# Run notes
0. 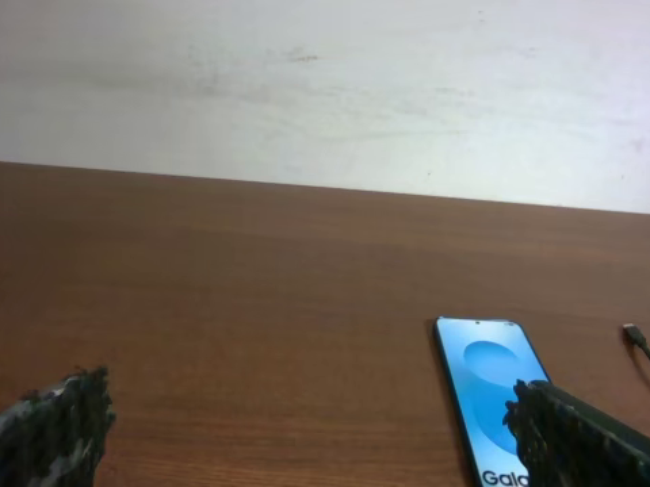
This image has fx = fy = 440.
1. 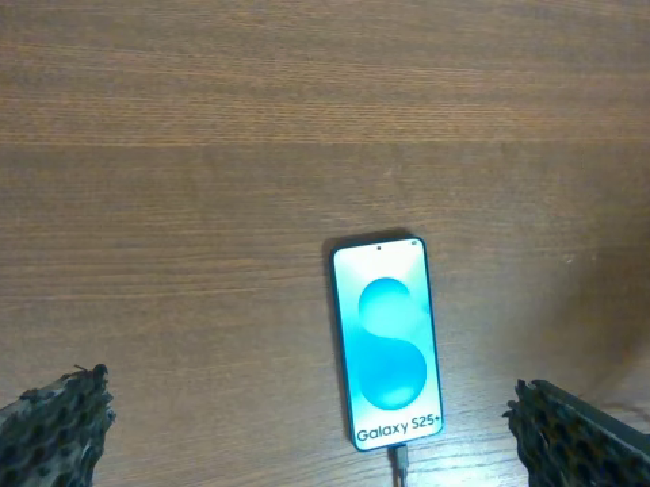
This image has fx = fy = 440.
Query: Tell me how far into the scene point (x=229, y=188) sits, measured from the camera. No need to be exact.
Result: 12in.
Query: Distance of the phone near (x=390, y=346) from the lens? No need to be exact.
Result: 13in.
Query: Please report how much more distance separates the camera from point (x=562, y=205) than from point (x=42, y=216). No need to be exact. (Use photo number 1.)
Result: 4in.
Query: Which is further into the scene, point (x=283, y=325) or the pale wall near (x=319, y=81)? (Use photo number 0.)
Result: The pale wall near (x=319, y=81).
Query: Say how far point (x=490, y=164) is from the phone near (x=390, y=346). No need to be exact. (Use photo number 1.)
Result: 7in.
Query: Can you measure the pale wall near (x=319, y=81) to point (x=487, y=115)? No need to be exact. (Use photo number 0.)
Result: 9in.
